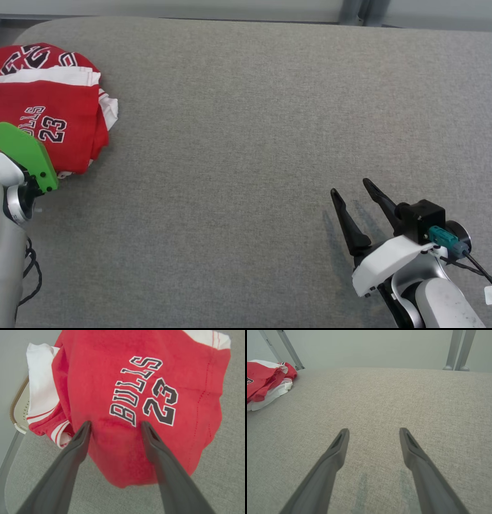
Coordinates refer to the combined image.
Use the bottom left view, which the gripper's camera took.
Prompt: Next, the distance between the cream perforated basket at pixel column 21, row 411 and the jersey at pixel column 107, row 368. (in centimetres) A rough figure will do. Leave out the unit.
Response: 50

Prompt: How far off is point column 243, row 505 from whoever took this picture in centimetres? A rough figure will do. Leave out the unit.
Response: 15

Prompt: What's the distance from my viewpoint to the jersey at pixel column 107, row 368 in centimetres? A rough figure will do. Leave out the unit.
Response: 10

